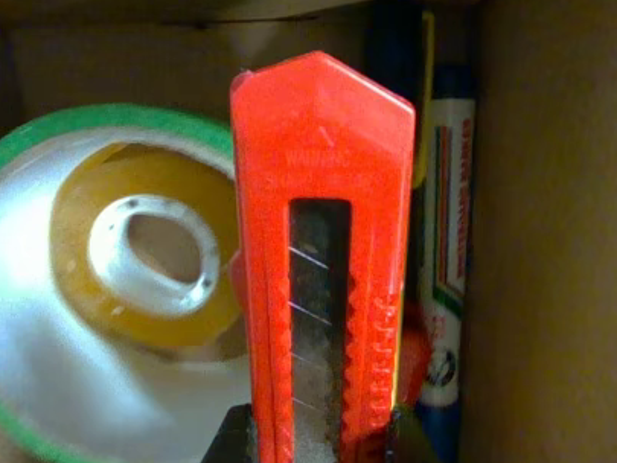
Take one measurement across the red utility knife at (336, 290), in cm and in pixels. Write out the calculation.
True size ≈ 2.3 cm
Endpoints: (247, 290), (401, 290)
Size in pixels = 401 − 247 = 154 px
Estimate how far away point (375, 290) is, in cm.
7.4
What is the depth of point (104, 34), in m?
0.141
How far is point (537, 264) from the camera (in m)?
0.106
